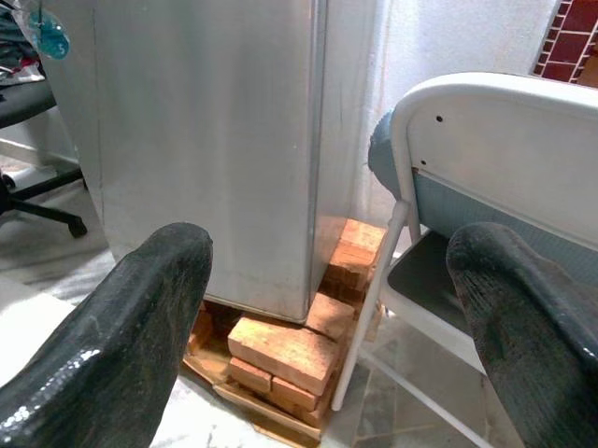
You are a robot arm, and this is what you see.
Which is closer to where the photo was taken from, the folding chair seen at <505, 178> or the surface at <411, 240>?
the folding chair seen at <505, 178>
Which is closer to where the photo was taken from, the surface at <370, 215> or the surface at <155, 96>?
the surface at <155, 96>
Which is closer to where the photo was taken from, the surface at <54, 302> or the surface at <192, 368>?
the surface at <192, 368>
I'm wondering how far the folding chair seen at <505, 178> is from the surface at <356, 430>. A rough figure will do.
around 61 cm
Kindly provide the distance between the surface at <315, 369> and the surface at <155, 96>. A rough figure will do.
around 52 cm
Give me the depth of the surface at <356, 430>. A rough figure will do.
around 77 cm
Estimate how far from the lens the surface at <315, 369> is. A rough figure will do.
around 68 cm
